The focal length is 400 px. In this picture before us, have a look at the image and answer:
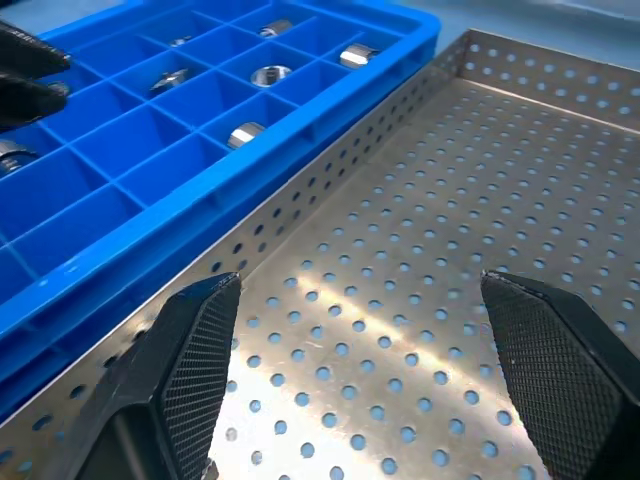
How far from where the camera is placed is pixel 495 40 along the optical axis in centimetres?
33.6

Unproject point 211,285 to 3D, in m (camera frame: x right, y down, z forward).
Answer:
(-0.023, 0.010, 0.088)

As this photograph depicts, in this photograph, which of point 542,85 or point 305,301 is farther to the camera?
point 542,85

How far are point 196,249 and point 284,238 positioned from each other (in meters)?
0.059

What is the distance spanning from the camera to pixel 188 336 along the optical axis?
0.223ft

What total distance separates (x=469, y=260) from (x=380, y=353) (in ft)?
0.272

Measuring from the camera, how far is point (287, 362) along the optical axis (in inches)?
7.68

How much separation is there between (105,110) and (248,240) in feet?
0.591

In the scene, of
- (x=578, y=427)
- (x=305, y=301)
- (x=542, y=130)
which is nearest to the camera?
(x=578, y=427)

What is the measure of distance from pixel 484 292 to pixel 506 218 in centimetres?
17.5

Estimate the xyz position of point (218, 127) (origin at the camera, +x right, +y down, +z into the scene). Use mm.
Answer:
(-64, -75, 260)

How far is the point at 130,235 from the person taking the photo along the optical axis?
168 millimetres

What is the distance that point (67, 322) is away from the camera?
6.27 inches

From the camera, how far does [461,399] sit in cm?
18.2

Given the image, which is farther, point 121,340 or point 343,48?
point 343,48

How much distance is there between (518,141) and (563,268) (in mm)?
119

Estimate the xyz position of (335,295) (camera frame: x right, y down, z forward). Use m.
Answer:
(0.011, 0.030, 0.219)

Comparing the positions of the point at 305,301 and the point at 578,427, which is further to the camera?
the point at 305,301

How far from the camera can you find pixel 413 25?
340 millimetres

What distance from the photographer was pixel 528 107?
0.329 m

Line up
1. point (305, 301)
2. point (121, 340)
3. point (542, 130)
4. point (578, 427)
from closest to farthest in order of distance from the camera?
point (578, 427)
point (121, 340)
point (305, 301)
point (542, 130)

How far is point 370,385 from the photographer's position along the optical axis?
18.7 centimetres

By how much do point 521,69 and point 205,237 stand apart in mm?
306
